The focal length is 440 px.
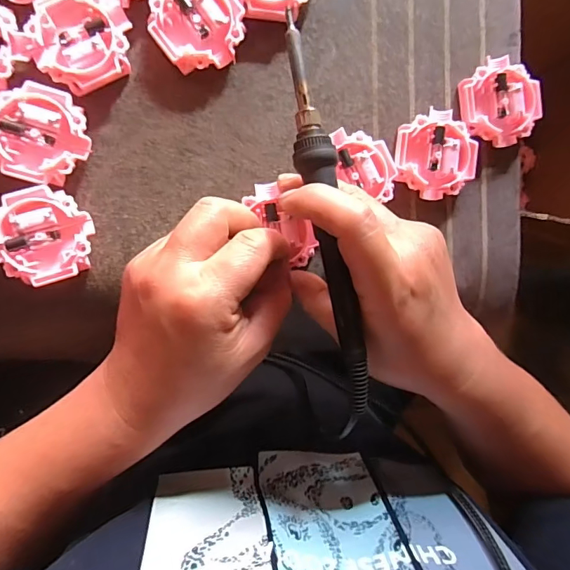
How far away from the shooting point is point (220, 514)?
253 millimetres

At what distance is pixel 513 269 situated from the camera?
0.30 metres

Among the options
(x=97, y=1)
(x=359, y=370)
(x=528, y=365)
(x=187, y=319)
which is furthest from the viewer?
(x=528, y=365)

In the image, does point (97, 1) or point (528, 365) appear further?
point (528, 365)

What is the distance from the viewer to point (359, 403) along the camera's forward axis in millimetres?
225

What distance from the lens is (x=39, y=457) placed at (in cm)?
23.9

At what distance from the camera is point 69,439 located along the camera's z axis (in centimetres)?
23.5

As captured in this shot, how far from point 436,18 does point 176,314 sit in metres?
0.25

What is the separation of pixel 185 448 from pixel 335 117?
0.25m

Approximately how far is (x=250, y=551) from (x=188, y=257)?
0.15 metres

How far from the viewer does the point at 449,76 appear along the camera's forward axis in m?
0.29

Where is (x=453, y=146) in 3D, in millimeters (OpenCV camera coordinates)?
(106, -87, 272)

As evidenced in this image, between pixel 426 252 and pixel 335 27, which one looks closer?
pixel 426 252

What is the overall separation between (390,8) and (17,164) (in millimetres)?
247

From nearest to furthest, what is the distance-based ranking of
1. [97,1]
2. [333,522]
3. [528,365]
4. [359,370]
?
1. [359,370]
2. [97,1]
3. [333,522]
4. [528,365]

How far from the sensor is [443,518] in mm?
278

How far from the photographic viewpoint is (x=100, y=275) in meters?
0.27

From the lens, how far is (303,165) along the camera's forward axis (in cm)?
22.4

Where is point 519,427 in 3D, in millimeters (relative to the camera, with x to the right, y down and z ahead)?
(153, 93, 283)

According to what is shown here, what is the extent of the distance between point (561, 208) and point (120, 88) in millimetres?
800

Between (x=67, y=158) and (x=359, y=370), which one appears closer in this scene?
(x=359, y=370)

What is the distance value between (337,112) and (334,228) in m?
0.12

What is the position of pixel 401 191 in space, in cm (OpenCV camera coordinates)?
(7.6, -6.1, 28.2)
